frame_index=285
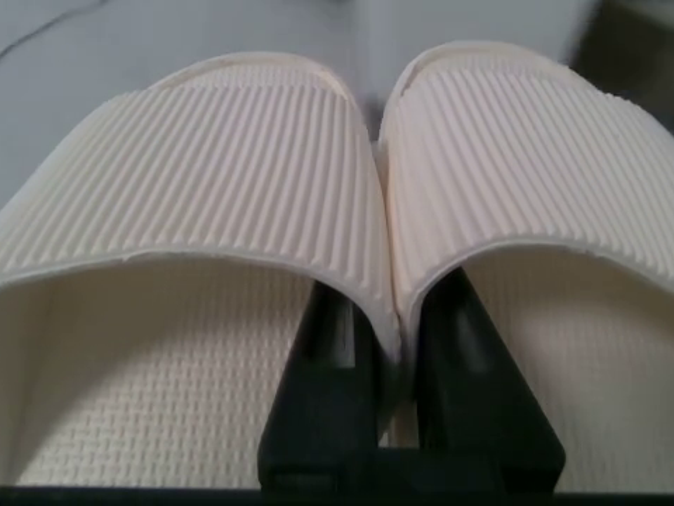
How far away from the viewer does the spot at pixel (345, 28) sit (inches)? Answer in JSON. {"result_in": 36.8}
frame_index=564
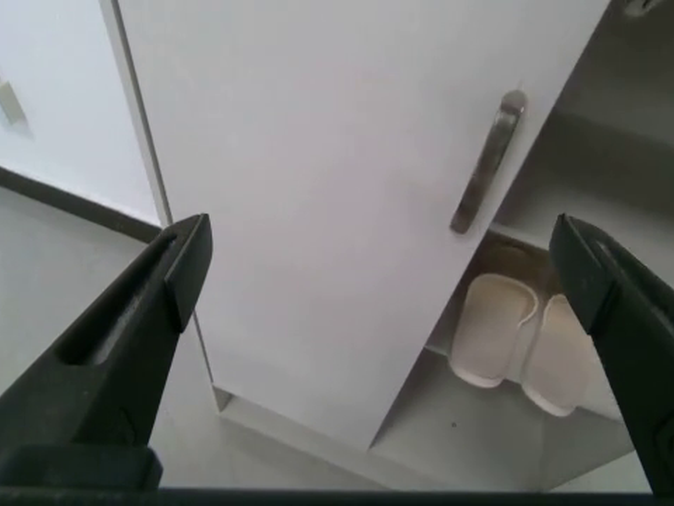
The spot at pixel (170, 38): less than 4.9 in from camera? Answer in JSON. {"result": false}
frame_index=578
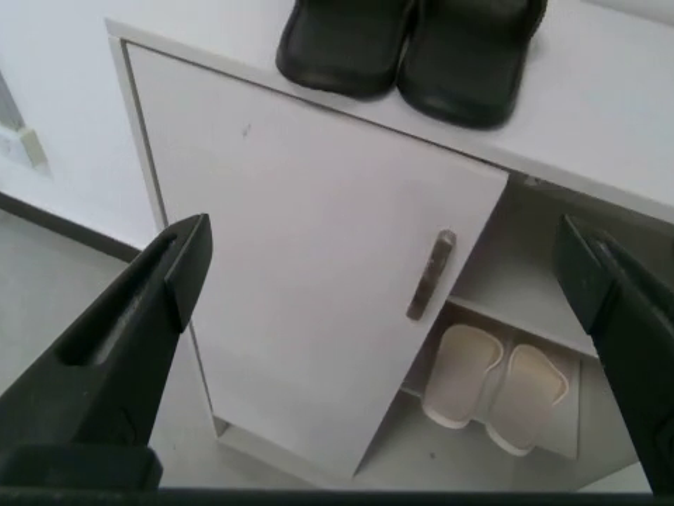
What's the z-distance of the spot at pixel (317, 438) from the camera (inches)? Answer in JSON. {"result_in": 27.0}
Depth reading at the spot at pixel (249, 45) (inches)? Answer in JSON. {"result_in": 11.4}
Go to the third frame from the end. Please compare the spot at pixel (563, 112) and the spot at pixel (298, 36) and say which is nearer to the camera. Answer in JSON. {"result": "spot at pixel (563, 112)"}
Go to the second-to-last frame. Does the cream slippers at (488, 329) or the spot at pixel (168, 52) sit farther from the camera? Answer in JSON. {"result": "cream slippers at (488, 329)"}
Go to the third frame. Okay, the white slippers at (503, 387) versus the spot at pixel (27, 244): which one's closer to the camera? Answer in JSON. {"result": "white slippers at (503, 387)"}
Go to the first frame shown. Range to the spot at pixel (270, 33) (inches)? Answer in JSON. {"result_in": 37.6}
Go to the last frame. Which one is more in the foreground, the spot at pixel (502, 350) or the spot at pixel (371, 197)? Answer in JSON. {"result": "spot at pixel (371, 197)"}
